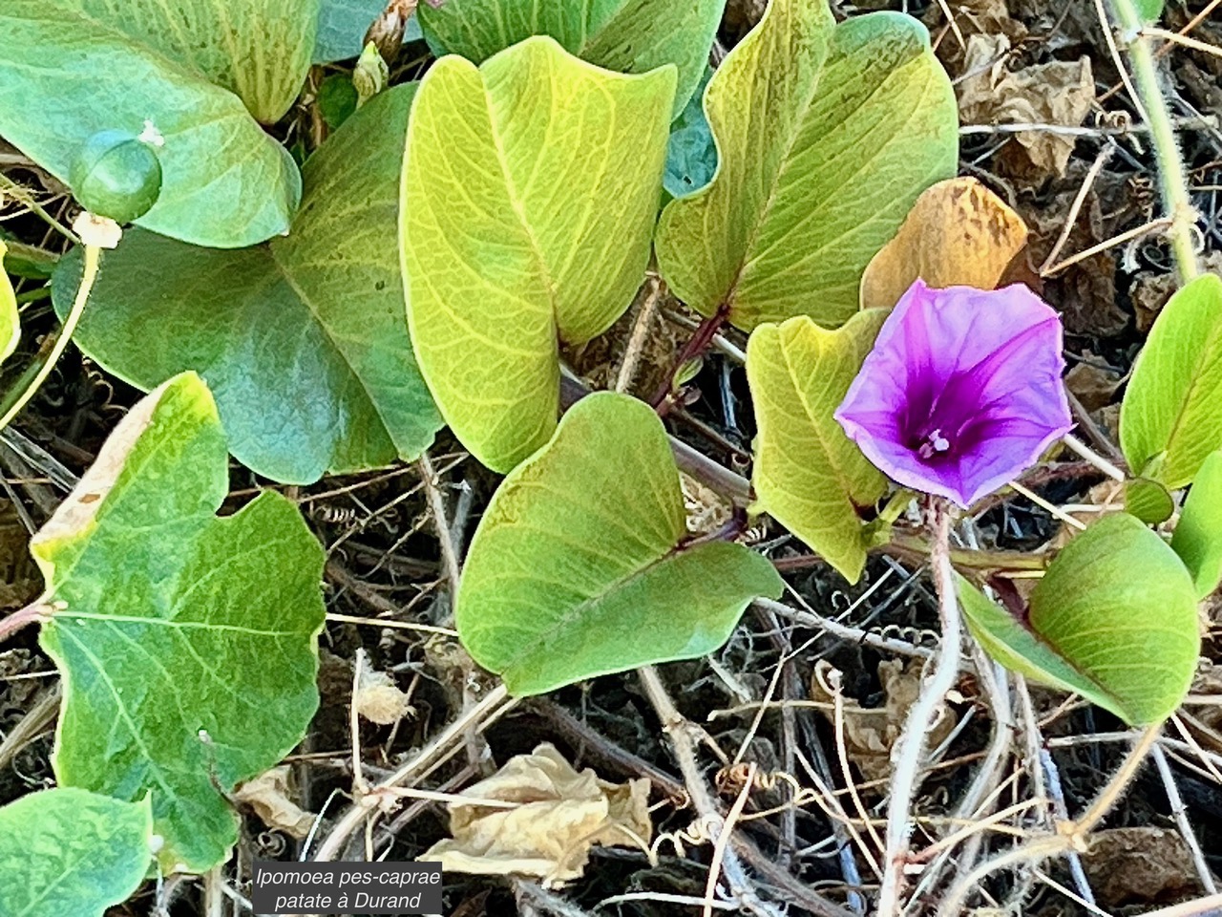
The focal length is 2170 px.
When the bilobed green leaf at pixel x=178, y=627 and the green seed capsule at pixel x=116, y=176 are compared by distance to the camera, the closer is the green seed capsule.
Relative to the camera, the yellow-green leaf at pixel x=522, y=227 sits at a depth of 14.5 inches.
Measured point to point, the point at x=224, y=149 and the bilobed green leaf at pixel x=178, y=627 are 3.4 inches apart.
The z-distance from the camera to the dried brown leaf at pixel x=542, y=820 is 16.9 inches.
